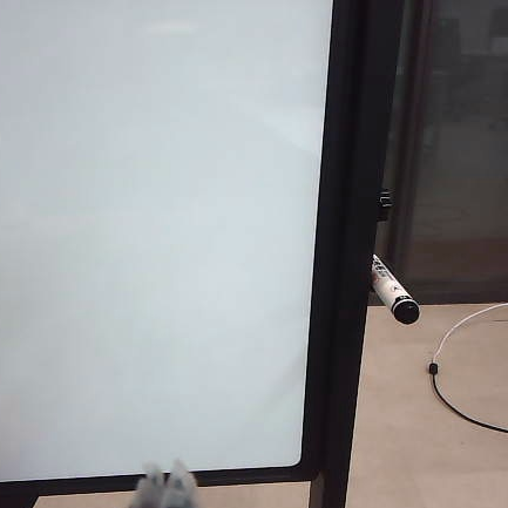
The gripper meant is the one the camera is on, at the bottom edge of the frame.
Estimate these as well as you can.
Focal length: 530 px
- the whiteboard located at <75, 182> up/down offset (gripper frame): 0.049m down.
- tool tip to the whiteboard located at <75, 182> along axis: 0.273m.
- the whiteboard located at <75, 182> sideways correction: 0.089m to the left.
